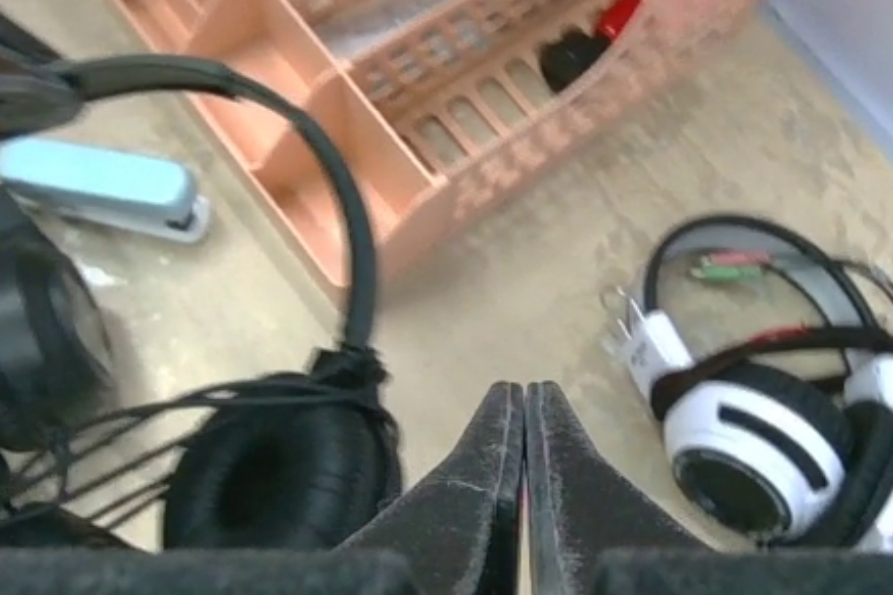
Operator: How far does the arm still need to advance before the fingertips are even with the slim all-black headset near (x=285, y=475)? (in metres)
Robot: I'd say 0.032 m.
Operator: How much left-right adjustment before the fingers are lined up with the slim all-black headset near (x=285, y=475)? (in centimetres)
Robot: Roughly 6.5 cm to the left.
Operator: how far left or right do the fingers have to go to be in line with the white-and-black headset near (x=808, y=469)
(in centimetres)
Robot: Should be 13.2 cm to the right.
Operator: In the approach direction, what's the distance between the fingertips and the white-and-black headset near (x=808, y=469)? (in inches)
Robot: Estimated 4.8 in.
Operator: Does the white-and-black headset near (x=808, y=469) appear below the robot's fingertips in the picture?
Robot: Yes.
